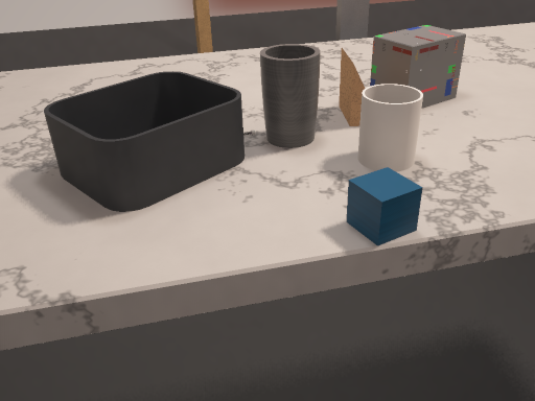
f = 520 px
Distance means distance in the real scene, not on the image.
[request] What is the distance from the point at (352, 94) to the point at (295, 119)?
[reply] 7 cm
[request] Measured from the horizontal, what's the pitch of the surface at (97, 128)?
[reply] 90 degrees
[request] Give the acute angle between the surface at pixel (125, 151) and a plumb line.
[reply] 0 degrees
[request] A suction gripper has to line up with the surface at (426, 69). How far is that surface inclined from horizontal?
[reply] 90 degrees
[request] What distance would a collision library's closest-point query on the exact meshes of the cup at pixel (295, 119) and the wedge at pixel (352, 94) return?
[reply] 4 cm
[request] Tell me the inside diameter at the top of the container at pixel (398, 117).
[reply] 4 cm
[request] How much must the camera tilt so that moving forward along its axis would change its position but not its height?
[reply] 31 degrees
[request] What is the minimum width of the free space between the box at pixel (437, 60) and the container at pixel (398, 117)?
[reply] 8 cm
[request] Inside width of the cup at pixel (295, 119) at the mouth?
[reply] 4 cm
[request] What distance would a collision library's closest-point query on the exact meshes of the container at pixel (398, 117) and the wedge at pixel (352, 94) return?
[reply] 5 cm
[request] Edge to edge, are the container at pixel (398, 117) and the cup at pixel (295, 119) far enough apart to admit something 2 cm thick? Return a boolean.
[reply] True
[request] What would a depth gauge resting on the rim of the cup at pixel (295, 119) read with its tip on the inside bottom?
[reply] 7 cm
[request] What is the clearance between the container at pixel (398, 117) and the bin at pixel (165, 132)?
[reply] 10 cm
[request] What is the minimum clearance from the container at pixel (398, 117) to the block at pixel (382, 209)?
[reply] 6 cm
